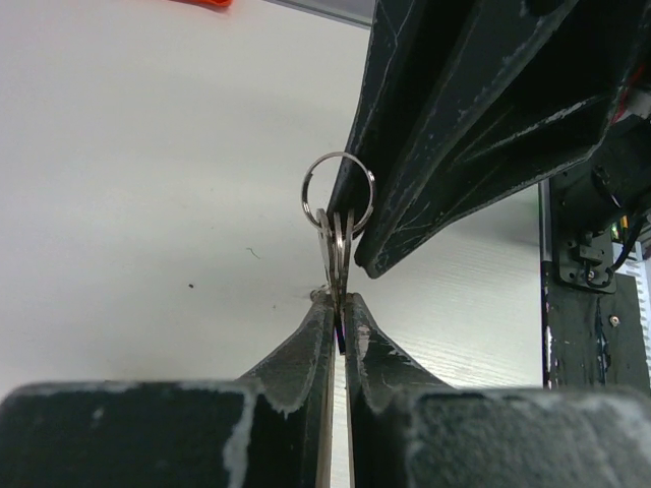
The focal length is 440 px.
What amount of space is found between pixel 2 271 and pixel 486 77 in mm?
448

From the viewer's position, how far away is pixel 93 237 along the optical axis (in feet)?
1.392

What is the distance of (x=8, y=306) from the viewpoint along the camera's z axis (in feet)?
1.270

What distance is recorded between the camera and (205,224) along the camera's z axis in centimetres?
44.6

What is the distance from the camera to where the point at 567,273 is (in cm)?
46.8

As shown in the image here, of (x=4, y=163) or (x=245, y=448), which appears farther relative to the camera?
(x=4, y=163)

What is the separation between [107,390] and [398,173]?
0.089m

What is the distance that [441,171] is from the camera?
0.372ft

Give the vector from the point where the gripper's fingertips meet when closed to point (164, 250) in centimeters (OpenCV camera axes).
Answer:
(-15.9, -1.3, 27.9)

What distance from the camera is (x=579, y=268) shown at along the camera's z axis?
0.474 m

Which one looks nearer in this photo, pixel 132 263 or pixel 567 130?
pixel 567 130

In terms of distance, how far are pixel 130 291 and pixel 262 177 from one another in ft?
0.573

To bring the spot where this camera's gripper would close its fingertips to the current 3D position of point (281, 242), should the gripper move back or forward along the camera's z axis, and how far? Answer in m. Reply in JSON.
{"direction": "forward", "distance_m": 0.300}

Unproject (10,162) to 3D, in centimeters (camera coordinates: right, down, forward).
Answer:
(-31.2, -8.1, 44.7)

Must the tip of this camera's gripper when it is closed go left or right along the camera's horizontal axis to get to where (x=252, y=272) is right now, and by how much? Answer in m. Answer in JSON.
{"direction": "left", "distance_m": 0.075}

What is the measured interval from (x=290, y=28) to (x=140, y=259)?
365 millimetres

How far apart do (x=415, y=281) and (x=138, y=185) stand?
29.9 centimetres

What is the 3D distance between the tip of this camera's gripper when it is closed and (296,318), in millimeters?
274

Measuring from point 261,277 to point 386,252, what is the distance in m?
0.319

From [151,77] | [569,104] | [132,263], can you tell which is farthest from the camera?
[151,77]

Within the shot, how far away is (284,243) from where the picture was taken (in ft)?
1.474

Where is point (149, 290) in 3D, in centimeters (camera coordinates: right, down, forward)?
(-16.1, 4.2, 40.9)

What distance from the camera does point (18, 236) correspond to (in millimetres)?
415

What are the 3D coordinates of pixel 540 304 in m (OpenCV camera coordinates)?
(0.233, 0.065, 0.463)

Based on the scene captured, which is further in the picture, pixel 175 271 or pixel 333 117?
pixel 333 117

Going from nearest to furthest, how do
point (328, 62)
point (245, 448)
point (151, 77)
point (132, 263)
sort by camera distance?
point (245, 448) → point (132, 263) → point (151, 77) → point (328, 62)

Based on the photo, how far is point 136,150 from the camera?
47.2cm
